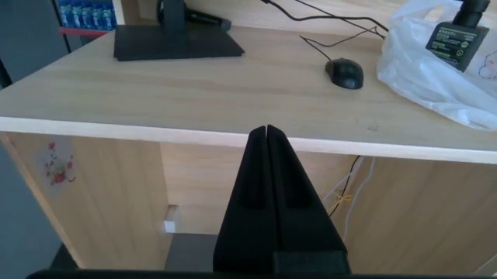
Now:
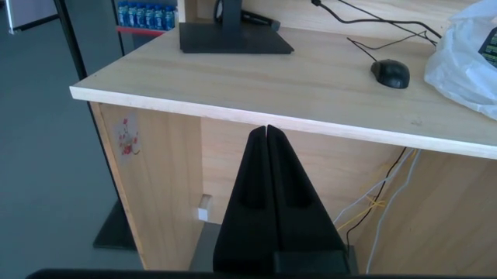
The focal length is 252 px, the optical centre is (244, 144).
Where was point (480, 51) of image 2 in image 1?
[427, 47]
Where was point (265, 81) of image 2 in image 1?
[211, 91]
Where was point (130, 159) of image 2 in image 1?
[64, 188]
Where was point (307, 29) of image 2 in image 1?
[260, 28]
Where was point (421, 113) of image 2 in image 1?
[376, 116]
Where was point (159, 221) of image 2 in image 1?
[114, 246]
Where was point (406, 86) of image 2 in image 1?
[361, 86]
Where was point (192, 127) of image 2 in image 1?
hidden
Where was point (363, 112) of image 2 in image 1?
[317, 120]
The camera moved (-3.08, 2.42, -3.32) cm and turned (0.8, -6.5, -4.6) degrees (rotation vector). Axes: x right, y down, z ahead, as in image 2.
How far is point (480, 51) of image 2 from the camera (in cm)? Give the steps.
Match in image 1: (427, 47)
Lens distortion: too large to triangulate
Estimated depth: about 38.7 cm
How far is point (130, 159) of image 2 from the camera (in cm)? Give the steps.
Match in image 1: (64, 188)
Lens distortion: small
With the camera's turn undone = (64, 188) rotated by (-0.8, 6.5, 4.6) degrees = (101, 176)
Shift in x = 101 - 130 = -29 px
Pixels from centre = 101 - 244 = -143 px
Depth = (focal length * move right - pixels from centre * move ahead) / shift = (252 * (-3.08) - (-143) * (-3.32)) / (-29) = (-776.16 - 474.76) / (-29) = -1250.92 / (-29) = 43.1 cm
